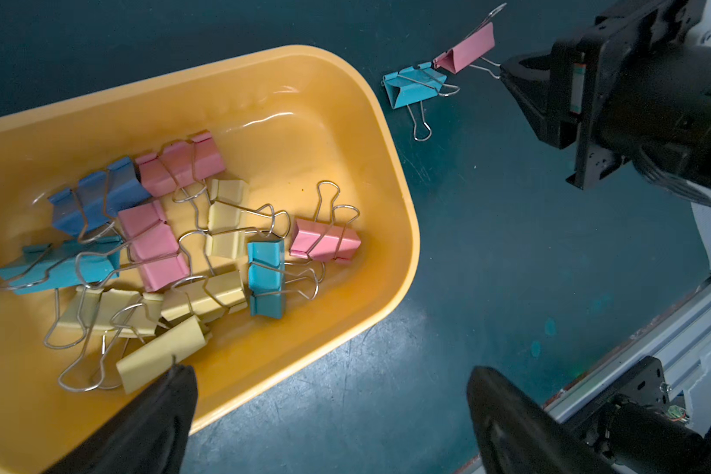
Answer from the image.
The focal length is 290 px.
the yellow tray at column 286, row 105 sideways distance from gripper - Left by 3 centimeters.
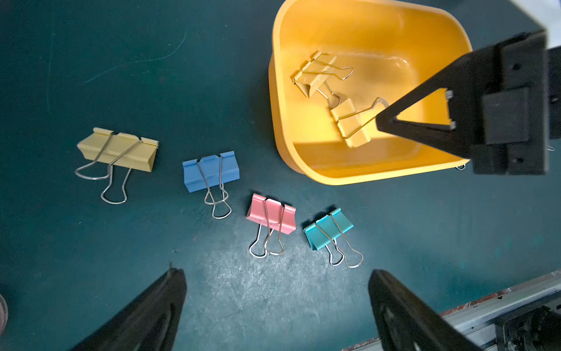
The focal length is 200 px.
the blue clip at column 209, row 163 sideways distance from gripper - Left by 7 centimeters.
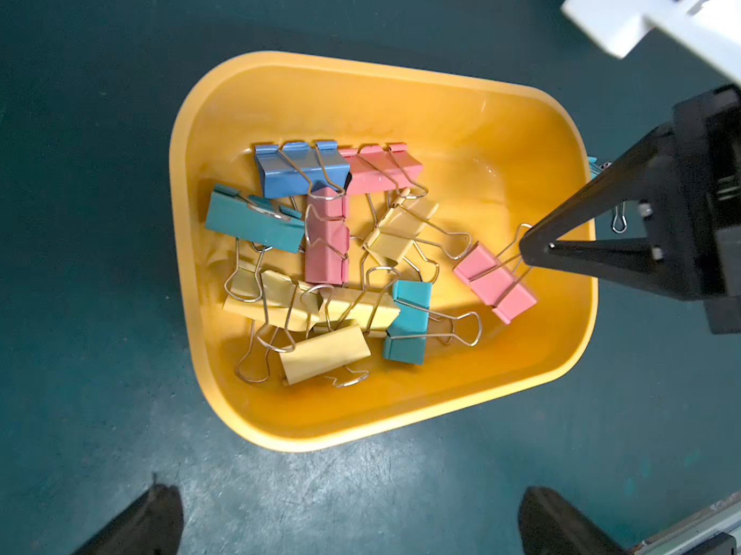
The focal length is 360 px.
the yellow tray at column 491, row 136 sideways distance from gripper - Right by 9 centimeters.
